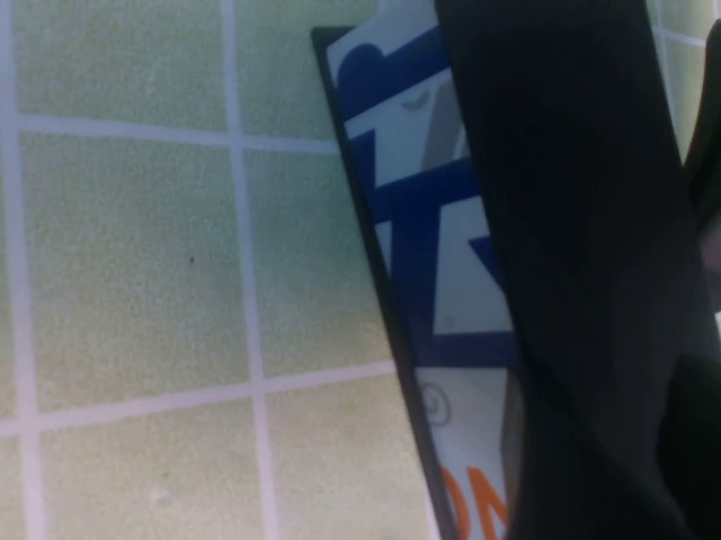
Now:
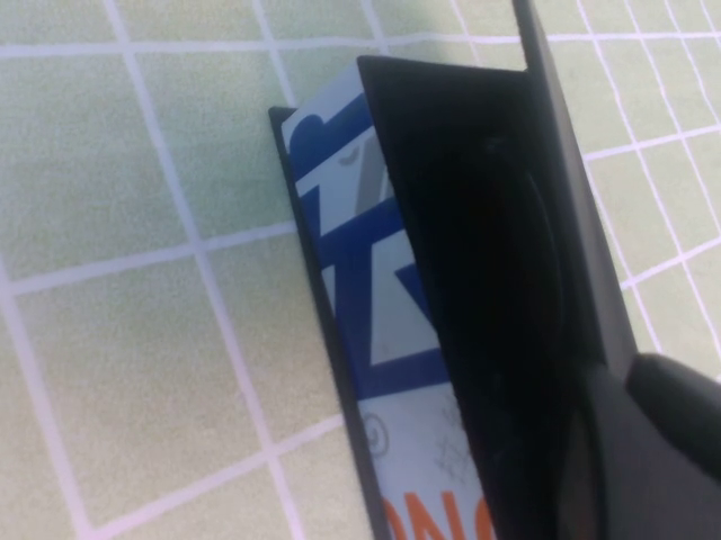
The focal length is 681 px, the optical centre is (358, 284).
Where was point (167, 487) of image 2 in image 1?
[328, 363]
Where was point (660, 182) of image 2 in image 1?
out of view
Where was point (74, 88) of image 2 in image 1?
out of view
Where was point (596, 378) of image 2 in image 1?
on the gripper
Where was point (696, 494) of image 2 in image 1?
on the gripper
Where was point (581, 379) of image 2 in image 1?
on the gripper
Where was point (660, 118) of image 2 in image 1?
out of view
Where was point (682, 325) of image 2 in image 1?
out of view
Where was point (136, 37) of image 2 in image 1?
out of view
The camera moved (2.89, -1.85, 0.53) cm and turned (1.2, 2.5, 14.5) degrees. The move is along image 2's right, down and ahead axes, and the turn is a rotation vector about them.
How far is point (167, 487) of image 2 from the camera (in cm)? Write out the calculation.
Same point in image 1: (328, 363)
Lens distortion: small
Corrected for the turn = (328, 363) rotated by (-1.2, -2.5, -14.5) degrees = (321, 386)
Shift in x = 321 - 167 = 154 px
Pixels from centre = 321 - 358 = -37 px
Depth = (focal length * move right - pixels from centre * move ahead) / shift = (681 * 2.89 - (-37) * 0.53) / 154 = (1968.09 - (-19.61)) / 154 = 1987.7 / 154 = 12.9 cm
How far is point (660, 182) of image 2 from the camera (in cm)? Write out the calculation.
Same point in image 1: out of view, so can't triangulate
Depth by eye ~ 27.3 cm
